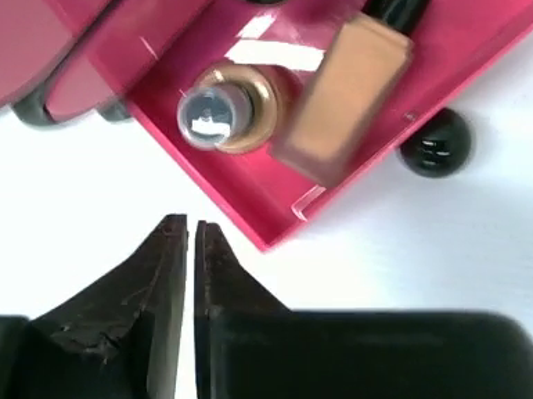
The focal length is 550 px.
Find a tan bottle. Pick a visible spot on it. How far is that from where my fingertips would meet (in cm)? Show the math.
Where the fingertips would meet: pixel (188, 230), depth ≈ 14.9 cm
Tan bottle: pixel (366, 61), depth ≈ 21.4 cm
Ahead = object depth - fingertip depth = 21.4 - 14.9 = 6.5 cm
Right of the fingertips ≈ 6.7 cm
Down from the fingertips ≈ -5.9 cm
Straight-line distance = √(ahead² + right² + down²) = √(6.5² + 6.7² + (-5.9)²) = 11.0 cm
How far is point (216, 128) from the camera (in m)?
0.171
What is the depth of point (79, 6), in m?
0.145
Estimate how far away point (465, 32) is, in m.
0.234
